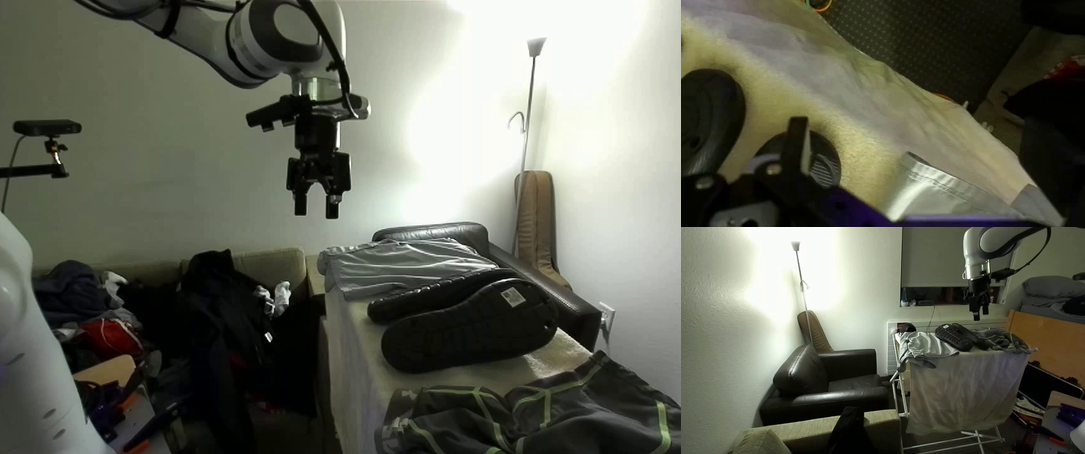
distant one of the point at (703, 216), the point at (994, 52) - the point at (994, 52)
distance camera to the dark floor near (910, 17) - 137.4 centimetres
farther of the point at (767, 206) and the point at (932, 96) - the point at (932, 96)
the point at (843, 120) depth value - 37.1 centimetres
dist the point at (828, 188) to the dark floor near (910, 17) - 132.8 centimetres
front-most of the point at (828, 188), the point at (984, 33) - the point at (828, 188)
